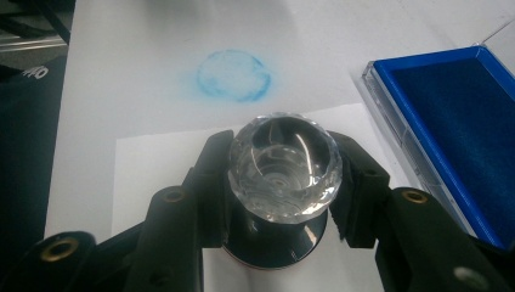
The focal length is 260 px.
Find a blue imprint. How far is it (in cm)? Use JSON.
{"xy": [233, 76], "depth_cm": 17.4}
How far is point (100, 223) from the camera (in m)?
0.125
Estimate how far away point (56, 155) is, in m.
0.140
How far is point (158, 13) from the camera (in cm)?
19.9
